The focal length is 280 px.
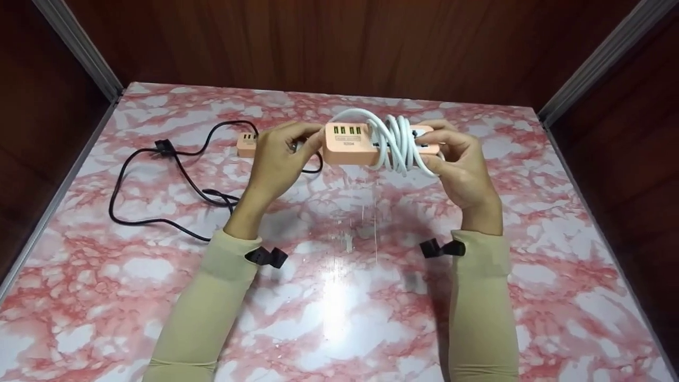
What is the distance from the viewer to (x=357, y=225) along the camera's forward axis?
565 millimetres

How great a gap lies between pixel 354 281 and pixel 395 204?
189 millimetres

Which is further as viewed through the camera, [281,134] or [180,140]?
[180,140]

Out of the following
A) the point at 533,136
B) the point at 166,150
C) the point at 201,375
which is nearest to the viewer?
the point at 201,375

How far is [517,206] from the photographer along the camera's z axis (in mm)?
617

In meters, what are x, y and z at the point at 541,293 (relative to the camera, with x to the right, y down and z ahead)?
(0.388, 0.186, 0.522)

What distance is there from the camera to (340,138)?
370mm

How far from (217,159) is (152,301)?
0.998 feet

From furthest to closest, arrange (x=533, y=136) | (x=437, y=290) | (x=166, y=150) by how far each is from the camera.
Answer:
(x=533, y=136) > (x=166, y=150) > (x=437, y=290)

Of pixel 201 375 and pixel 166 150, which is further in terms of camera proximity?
pixel 166 150

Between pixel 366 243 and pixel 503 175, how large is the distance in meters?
0.38

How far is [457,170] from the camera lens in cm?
37.2

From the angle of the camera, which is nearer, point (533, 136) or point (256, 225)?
point (256, 225)

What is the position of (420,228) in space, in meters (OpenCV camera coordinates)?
(0.178, 0.073, 0.573)

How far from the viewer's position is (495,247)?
38.6 centimetres

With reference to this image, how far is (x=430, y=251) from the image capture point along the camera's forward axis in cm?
42.2

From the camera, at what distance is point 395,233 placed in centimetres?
56.1

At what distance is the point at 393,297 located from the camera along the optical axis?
19.59 inches

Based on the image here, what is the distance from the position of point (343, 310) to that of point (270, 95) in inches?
22.11

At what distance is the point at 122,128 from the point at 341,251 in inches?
22.79

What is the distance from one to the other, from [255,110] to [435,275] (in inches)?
22.28

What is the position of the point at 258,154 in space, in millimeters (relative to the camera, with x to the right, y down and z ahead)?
(-106, -54, 391)

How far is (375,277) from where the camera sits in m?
0.51
